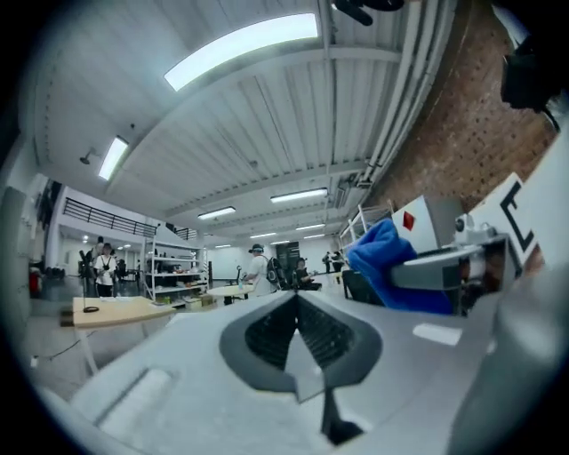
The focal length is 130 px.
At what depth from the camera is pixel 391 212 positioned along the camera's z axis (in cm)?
197.5

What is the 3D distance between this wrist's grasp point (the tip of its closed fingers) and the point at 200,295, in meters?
5.000

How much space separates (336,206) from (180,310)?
527.1cm

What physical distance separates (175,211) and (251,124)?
3334 mm

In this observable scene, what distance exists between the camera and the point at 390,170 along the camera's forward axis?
1881mm

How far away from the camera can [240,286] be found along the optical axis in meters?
2.273

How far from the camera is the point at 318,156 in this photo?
7.098 ft

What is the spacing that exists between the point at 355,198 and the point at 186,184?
4.042 metres

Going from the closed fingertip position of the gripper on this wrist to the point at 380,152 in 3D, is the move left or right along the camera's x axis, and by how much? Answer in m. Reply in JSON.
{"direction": "right", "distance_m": 1.372}

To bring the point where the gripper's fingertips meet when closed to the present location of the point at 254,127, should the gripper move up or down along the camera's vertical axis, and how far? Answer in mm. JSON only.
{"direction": "up", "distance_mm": 1330}

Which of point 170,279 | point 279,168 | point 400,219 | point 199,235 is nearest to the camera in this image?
point 400,219

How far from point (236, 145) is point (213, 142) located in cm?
32.4

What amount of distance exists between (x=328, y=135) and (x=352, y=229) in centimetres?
208.2

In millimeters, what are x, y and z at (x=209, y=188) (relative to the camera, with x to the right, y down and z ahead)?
(-1772, -803, 2617)

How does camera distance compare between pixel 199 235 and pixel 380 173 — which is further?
pixel 199 235

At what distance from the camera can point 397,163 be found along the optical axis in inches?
64.48

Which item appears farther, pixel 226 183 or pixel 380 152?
pixel 226 183

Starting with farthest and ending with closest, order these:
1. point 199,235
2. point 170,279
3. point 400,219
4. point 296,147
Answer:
point 199,235 > point 170,279 > point 296,147 > point 400,219

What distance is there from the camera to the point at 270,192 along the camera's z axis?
3.084 metres

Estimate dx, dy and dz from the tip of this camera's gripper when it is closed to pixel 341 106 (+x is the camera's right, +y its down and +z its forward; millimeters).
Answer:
(627, -1515, 1134)

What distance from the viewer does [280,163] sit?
2.229 m

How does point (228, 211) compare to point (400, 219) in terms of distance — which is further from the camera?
point (228, 211)

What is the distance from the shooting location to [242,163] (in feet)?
6.904

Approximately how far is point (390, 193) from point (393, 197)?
4.54 inches

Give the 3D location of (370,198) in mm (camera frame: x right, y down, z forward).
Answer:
(2023, -672, 3029)

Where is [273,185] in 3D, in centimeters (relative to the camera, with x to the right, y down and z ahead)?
(-32.7, -79.3, 255.9)

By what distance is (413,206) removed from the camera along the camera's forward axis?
2.853 feet
